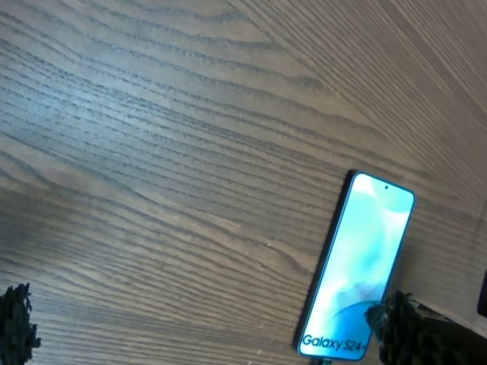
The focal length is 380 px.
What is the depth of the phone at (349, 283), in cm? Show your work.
True span ≈ 15.8 cm
Endpoints: (325, 357), (384, 180)
Span in the image = √((384 - 325)² + (357 - 180)²) = 187 px
Depth = focal length × true span / span in the image = 380 × 15.8 / 187 = 32.1 cm
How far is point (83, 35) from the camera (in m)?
0.18
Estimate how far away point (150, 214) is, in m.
0.22
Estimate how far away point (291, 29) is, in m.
0.25
